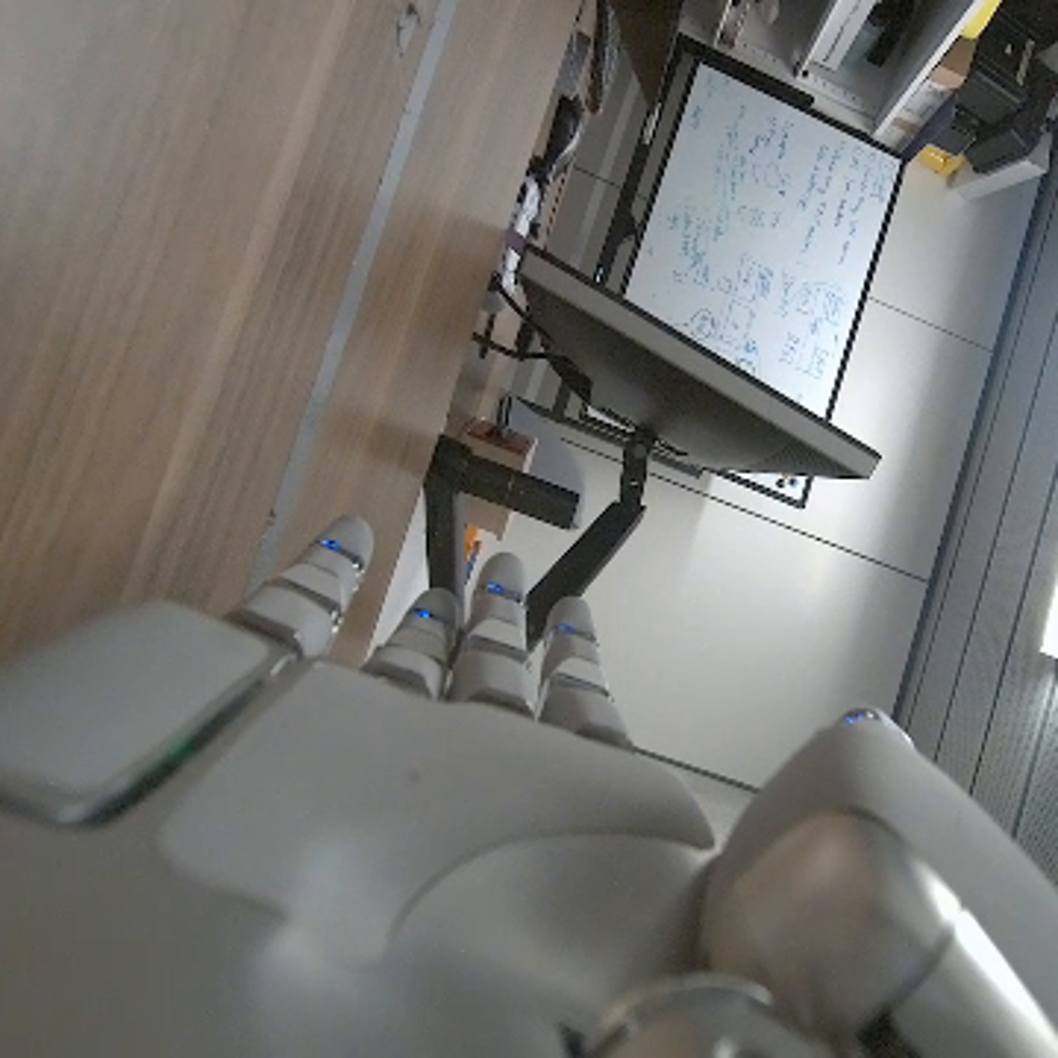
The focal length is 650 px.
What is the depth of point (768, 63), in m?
2.197
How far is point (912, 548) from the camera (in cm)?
247.3
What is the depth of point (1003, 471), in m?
2.259
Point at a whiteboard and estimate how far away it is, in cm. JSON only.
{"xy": [774, 192], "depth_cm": 215.3}
